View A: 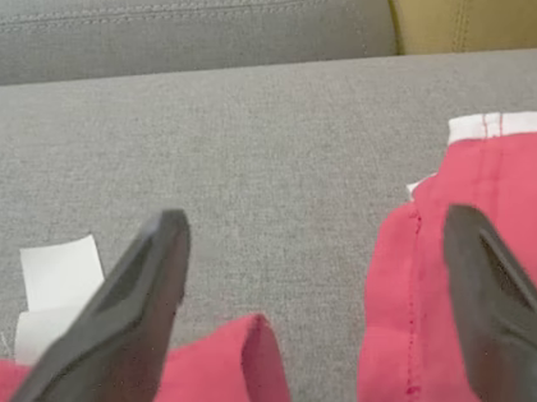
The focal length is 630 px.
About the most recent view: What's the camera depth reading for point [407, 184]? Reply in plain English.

Maybe 0.248 meters.

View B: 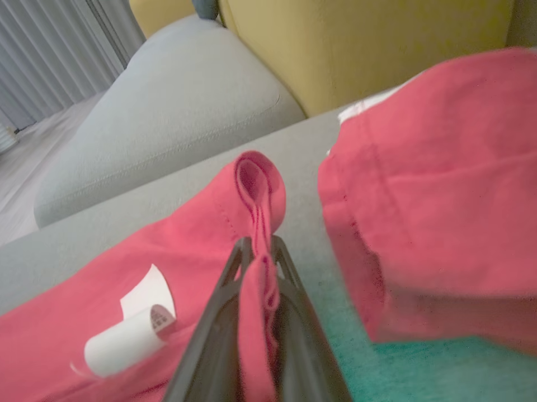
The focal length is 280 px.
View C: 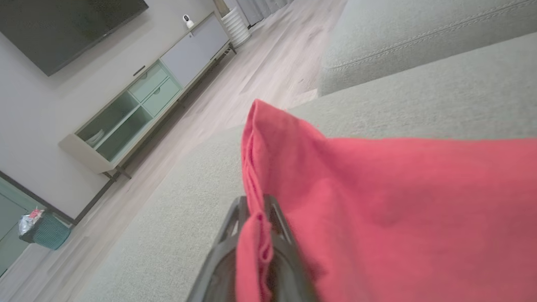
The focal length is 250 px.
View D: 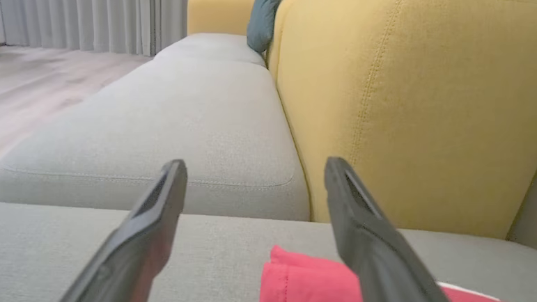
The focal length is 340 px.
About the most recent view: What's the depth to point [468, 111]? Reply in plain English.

0.468 meters or so.

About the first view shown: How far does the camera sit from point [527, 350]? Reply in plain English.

0.077 meters from the camera.

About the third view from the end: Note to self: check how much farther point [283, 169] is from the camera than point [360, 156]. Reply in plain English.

The gap is 0.112 meters.

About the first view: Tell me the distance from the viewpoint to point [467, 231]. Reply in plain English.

Looks like 0.098 meters.

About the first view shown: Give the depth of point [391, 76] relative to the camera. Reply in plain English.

0.330 meters from the camera.

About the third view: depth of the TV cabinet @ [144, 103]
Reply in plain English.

Approximately 2.083 meters.

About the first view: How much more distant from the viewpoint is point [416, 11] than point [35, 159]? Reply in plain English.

Just about 0.208 meters.

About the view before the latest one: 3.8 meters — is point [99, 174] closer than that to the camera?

yes

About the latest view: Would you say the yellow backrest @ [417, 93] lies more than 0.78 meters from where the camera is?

no

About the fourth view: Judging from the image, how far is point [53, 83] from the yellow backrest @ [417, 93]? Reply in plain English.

Estimated: 2.478 meters.

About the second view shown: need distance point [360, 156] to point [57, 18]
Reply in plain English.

Somewhere around 3.881 meters.

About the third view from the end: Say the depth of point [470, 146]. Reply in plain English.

Depth: 0.122 meters.

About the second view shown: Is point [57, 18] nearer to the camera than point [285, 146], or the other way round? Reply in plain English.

Should be point [285, 146].

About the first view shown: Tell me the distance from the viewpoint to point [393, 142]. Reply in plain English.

Roughly 0.271 meters.

